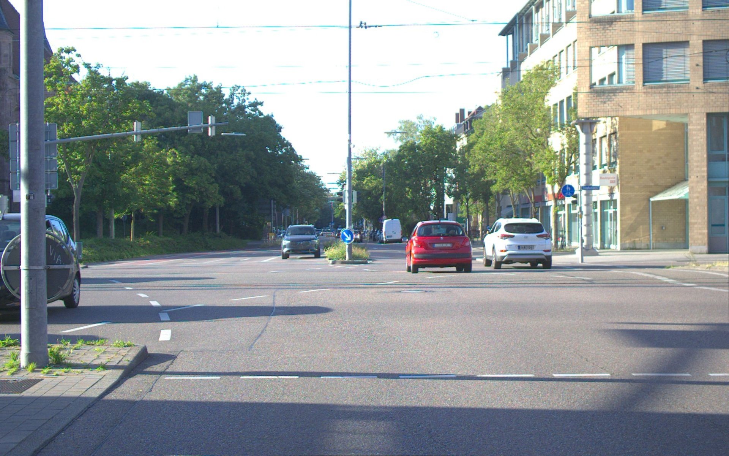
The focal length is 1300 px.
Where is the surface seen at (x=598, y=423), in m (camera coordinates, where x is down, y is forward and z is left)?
(1.43, 9.34, -1.70)

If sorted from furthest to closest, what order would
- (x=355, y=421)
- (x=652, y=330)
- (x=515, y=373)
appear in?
(x=652, y=330), (x=515, y=373), (x=355, y=421)

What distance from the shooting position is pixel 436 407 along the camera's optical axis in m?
10.1

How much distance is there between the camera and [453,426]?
9.24 meters

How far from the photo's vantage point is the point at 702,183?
207 ft

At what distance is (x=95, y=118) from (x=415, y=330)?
6481 centimetres

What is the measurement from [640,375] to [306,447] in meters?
4.58

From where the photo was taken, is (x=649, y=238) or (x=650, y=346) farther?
(x=649, y=238)

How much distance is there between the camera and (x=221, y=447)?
843 centimetres

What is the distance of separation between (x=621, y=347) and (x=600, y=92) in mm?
52083

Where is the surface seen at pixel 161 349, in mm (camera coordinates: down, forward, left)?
(1378, 14317, 2203)

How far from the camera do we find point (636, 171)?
245 feet

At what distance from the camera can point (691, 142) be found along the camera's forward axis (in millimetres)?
74556

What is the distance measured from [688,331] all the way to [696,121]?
180 ft

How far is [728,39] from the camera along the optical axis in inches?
2473

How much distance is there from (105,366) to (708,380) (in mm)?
5564

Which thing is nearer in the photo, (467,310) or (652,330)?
(652,330)

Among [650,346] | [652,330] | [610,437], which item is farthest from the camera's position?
[652,330]

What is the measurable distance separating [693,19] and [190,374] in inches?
2174

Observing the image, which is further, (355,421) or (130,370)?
(130,370)

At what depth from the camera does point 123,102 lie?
76.9 meters

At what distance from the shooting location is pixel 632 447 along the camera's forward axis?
27.6 feet

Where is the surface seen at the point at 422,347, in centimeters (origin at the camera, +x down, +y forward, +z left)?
(135, 1423, -66)
